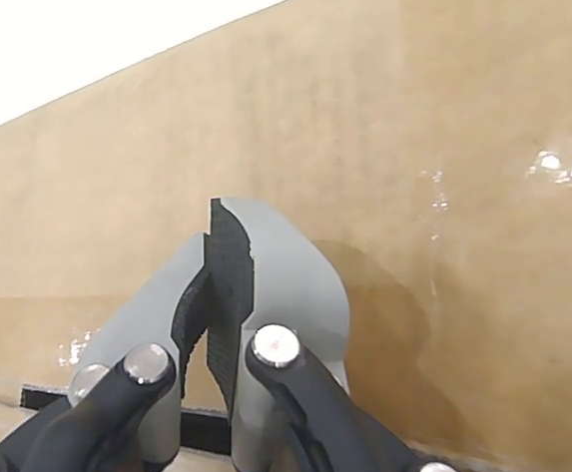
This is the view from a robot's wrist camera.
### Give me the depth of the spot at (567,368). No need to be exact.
8 in

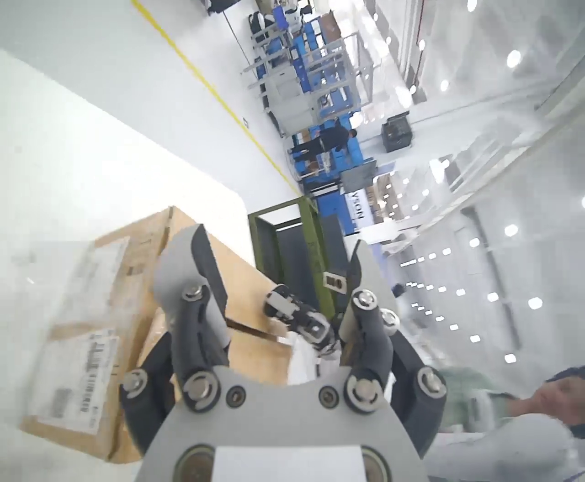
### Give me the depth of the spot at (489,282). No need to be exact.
222 in

